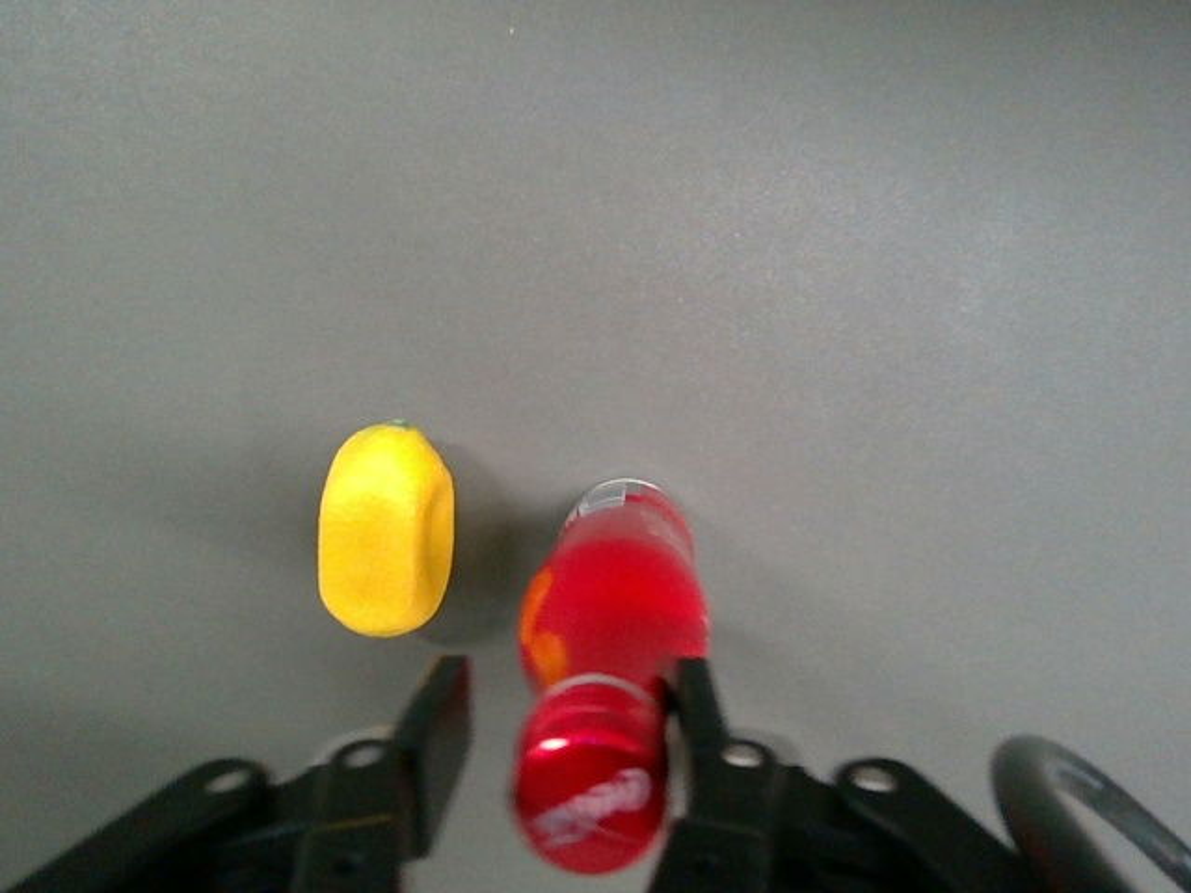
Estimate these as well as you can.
From the camera's view, a person staring at the yellow lemon hears 'look at the bottle at (615,609)'. Which way do they turn, left or right? right
Listing the yellow lemon and the bottle at (615,609) by position from left to right, someone accidentally reversed the order. Which ended up last, the yellow lemon or the bottle at (615,609)? the yellow lemon
Would the yellow lemon need a longer hook than the bottle at (615,609) to pull it in to the camera? yes
